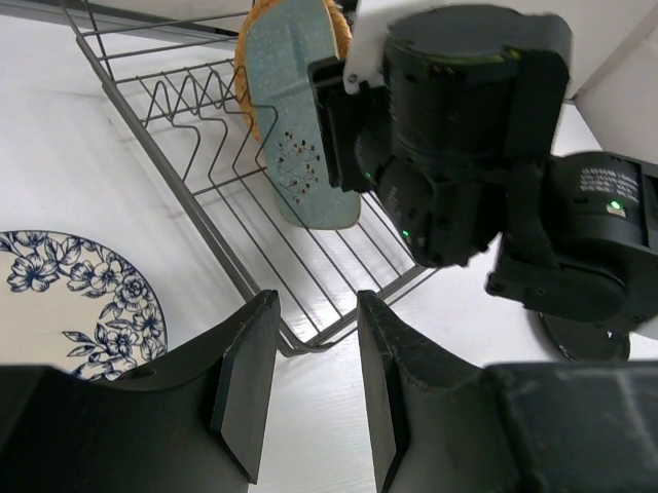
Which sits in front relative to the camera, the surface at (145, 378) or the surface at (248, 23)?
In this photo, of the surface at (145, 378) and the surface at (248, 23), the one closer to the camera is the surface at (145, 378).

Let me know the depth of the surface at (627, 329). Answer in cm.
The camera is separated from the surface at (627, 329) by 19.1cm.

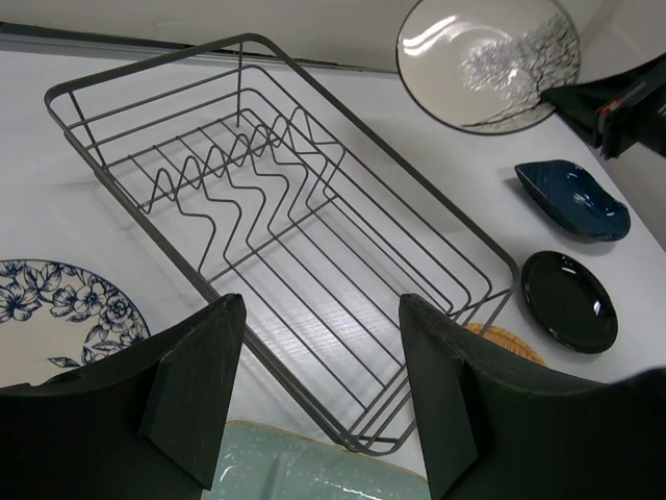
Which sits in front relative to the camera, the surface at (54, 49) or the surface at (442, 150)?
In this photo, of the surface at (54, 49) and the surface at (442, 150), the one closer to the camera is the surface at (54, 49).

Let me know the depth of the surface at (92, 271). Answer in cm.
The camera is separated from the surface at (92, 271) by 37.9cm.

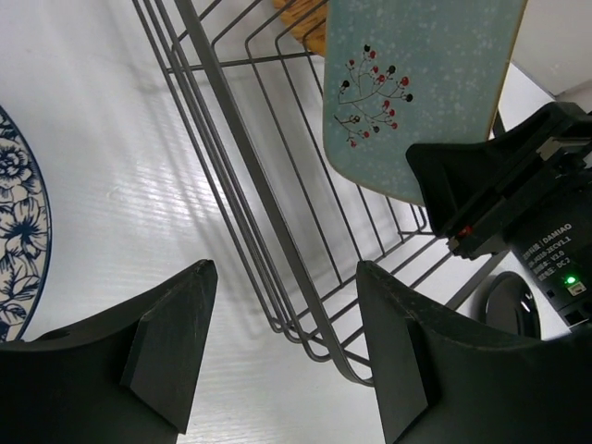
Which sits in front relative to the camera, the surface at (417, 367) or the surface at (113, 126)?
In this photo, of the surface at (417, 367) and the surface at (113, 126), the one closer to the camera is the surface at (417, 367).

Let me know the depth of the surface at (428, 153). Answer in cm.
The camera is separated from the surface at (428, 153) by 23.1cm.

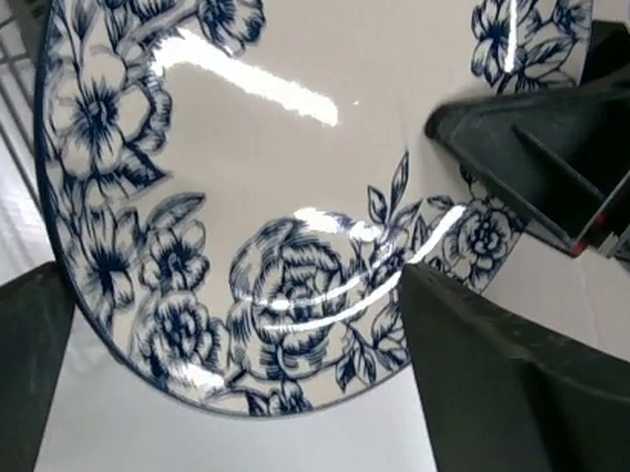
Which sits in front relative to the camera, the surface at (215, 423) or the surface at (213, 261)?
In this photo, of the surface at (215, 423) and the surface at (213, 261), the one closer to the camera is the surface at (213, 261).

Let me know the depth of the surface at (255, 255). Answer in cm.
The camera is separated from the surface at (255, 255) by 19.5cm.

